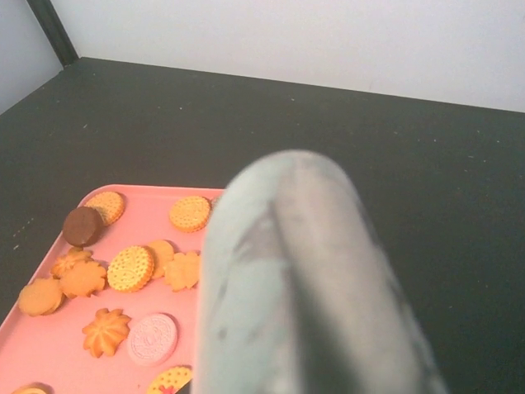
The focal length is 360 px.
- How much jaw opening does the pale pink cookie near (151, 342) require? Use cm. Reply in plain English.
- About 4.4 centimetres across.
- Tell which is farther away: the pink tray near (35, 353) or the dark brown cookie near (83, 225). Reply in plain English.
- The dark brown cookie, by depth.
